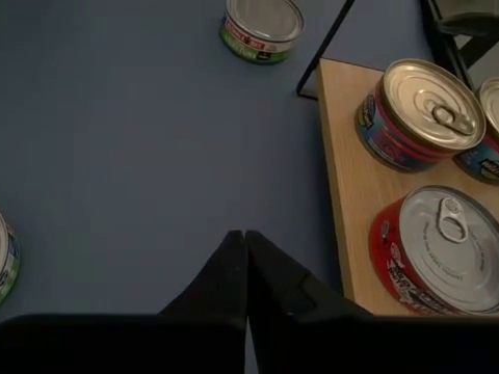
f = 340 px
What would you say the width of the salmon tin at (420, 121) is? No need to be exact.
8 cm
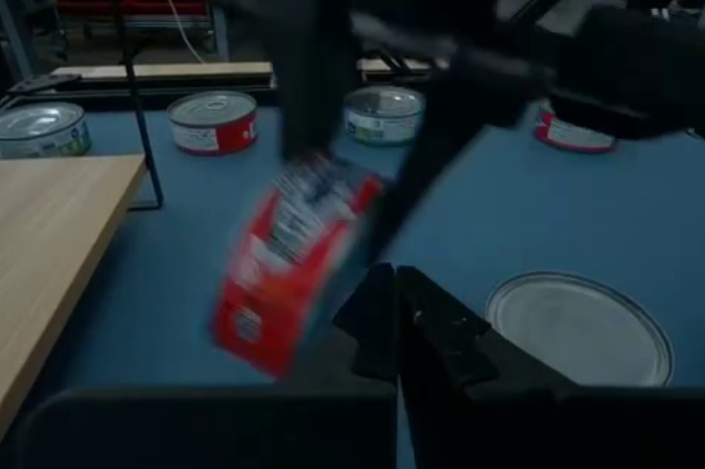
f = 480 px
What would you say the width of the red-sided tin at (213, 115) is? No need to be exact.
8 cm
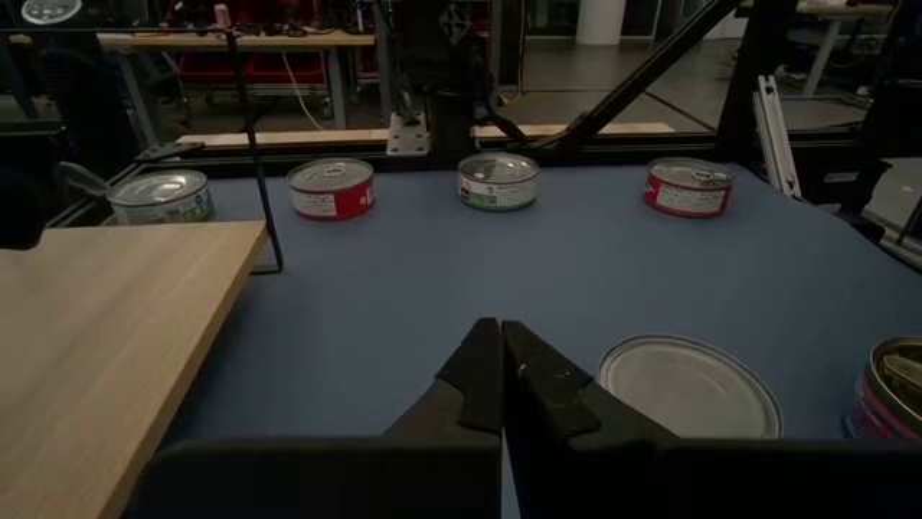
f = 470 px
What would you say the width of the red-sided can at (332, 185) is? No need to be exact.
8 cm
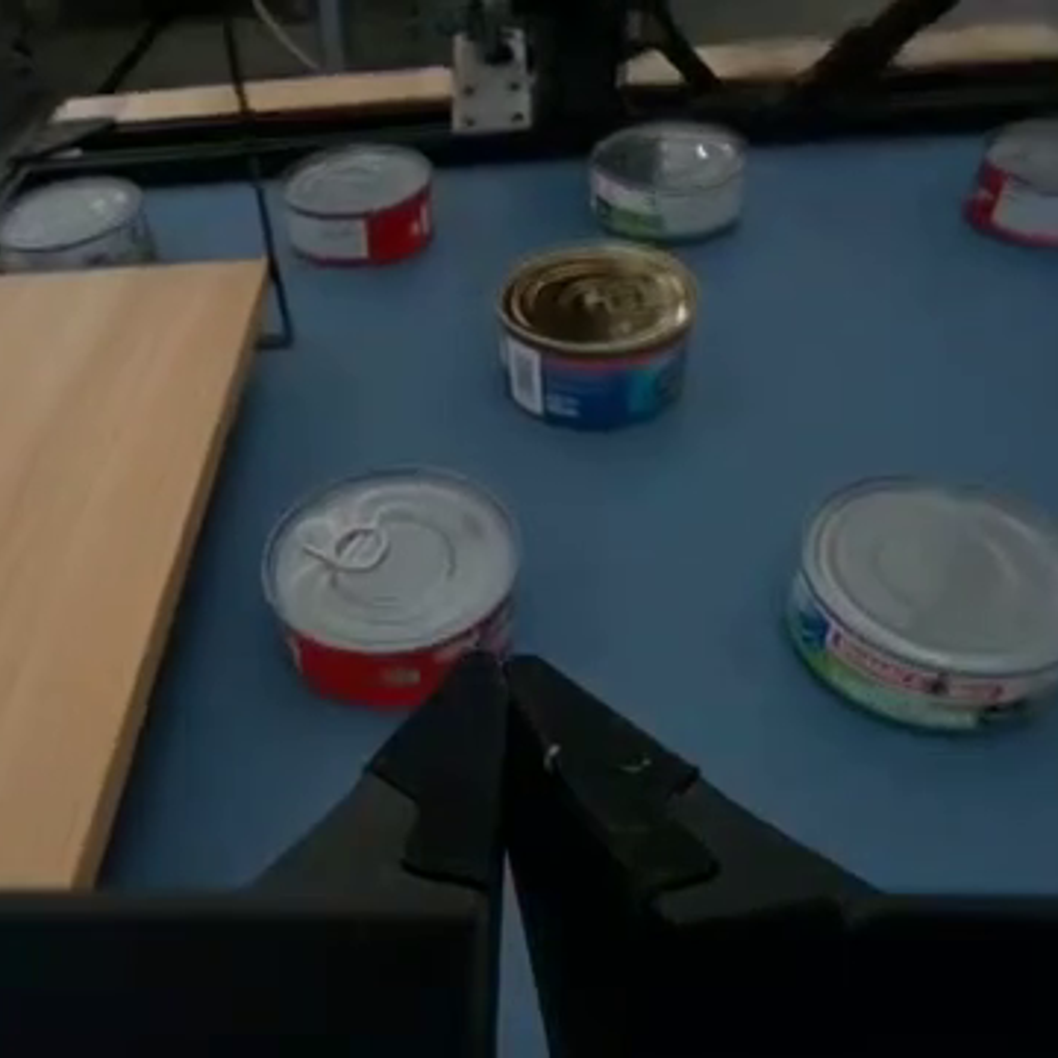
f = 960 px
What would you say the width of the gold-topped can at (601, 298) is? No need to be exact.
7 cm
